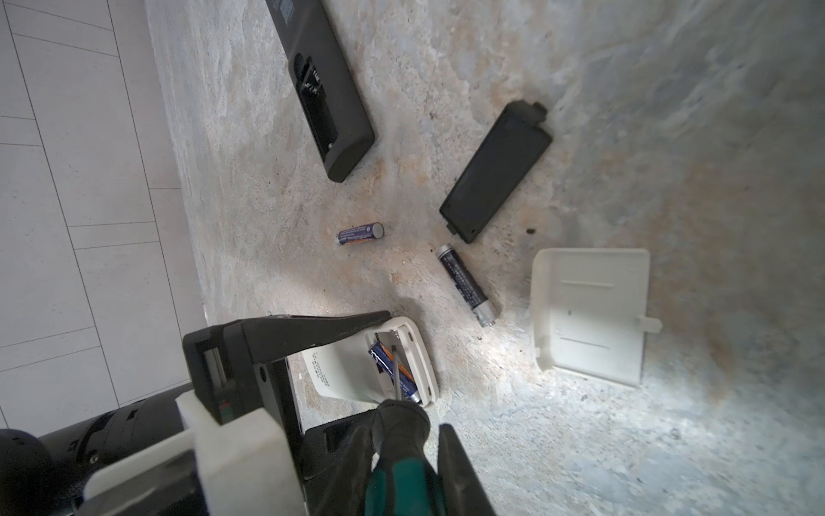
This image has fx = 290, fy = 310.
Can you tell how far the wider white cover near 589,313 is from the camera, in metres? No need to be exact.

0.11 m

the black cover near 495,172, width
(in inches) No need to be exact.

1 in

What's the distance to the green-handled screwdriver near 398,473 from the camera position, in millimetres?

68 mm

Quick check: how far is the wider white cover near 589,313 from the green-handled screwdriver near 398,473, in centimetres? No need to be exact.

9 cm

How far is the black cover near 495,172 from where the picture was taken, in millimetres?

126 mm

